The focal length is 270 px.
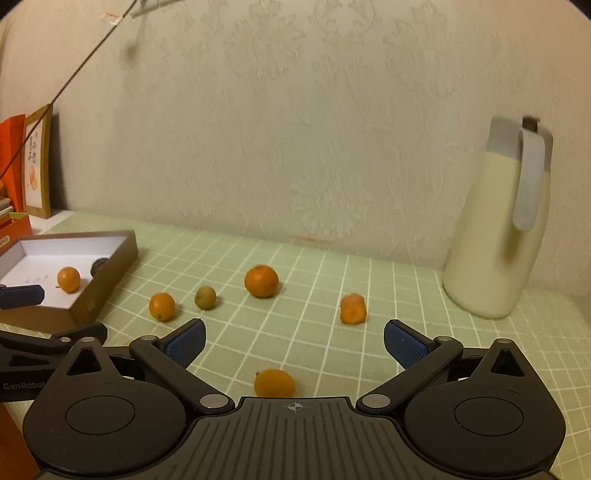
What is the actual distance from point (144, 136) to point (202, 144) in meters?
0.15

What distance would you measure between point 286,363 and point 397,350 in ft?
0.55

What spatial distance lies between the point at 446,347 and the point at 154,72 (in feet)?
2.04

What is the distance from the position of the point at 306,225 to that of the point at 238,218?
5.25 inches

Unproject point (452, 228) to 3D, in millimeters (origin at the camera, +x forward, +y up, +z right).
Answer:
(415, 45, 265)

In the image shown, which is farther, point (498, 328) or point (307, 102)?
point (307, 102)

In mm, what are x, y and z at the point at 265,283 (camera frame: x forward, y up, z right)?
(337, -35, -37)

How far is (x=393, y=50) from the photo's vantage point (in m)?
0.32

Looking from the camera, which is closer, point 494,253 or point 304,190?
point 494,253

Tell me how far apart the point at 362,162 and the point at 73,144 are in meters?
0.76

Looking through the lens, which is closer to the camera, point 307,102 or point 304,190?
point 307,102

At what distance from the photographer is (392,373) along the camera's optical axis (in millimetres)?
247

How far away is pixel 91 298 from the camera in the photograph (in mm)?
270

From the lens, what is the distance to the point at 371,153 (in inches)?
15.87

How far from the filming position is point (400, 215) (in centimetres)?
43.4

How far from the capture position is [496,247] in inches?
10.86

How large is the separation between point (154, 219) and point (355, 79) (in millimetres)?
503

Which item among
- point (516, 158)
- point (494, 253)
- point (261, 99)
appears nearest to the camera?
point (516, 158)

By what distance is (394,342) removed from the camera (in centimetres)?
12.0

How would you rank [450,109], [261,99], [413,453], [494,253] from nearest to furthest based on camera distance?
[413,453] < [494,253] < [450,109] < [261,99]

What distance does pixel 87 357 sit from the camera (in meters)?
0.07

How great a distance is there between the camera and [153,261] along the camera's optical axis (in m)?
0.41

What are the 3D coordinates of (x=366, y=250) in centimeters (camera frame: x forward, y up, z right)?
(47.7, 0.7, 12.4)
